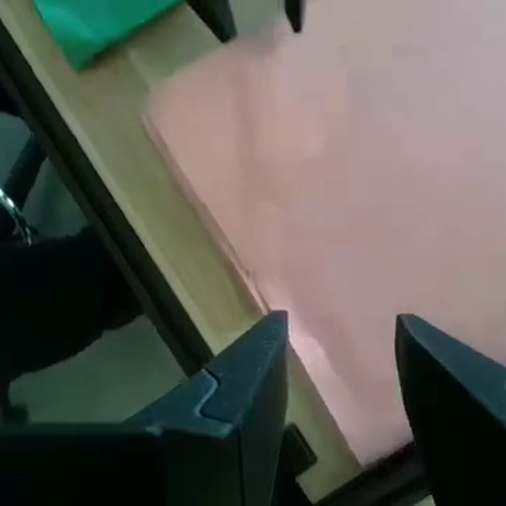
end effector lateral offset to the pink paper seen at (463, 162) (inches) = right by 3
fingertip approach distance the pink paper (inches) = 6
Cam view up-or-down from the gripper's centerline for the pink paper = up
